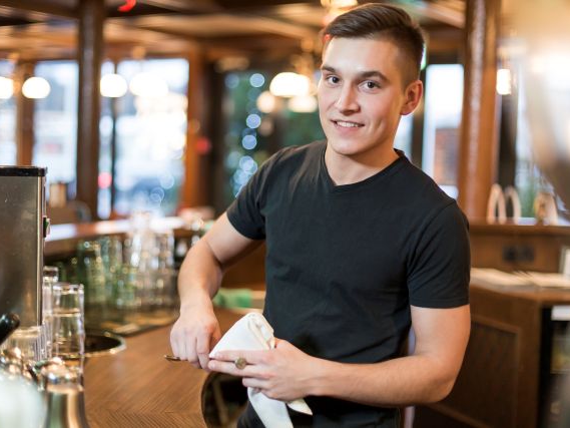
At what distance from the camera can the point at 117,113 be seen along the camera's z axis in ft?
38.7

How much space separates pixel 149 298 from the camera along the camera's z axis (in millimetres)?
3233

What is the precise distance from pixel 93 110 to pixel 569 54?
7.42m

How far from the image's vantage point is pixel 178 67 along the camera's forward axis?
11.5 metres

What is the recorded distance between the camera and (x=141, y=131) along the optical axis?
11879 mm

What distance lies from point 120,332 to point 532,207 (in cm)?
734

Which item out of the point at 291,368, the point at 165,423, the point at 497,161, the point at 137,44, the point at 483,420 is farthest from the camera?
the point at 137,44

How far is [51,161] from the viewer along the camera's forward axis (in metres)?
12.5

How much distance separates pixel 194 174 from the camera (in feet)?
37.1

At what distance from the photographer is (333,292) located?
160 cm

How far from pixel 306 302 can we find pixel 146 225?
2035 mm

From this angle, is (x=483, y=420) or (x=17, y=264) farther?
(x=483, y=420)

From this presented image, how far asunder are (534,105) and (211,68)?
37.8 ft

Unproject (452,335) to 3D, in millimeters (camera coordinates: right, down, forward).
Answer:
(309, 224, 1468)

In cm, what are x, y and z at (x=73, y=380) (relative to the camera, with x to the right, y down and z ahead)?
(-30, 24, 112)

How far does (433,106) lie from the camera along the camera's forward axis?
10057 millimetres

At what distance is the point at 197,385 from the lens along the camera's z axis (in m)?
2.17

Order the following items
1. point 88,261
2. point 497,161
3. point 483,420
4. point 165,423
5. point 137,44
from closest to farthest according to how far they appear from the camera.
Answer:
point 165,423, point 88,261, point 483,420, point 497,161, point 137,44

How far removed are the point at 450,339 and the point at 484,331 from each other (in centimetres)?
251

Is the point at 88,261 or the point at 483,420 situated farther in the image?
the point at 483,420

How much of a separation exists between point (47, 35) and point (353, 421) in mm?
10381

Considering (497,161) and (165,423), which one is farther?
(497,161)

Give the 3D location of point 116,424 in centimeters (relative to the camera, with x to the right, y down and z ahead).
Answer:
(-38, 47, 178)
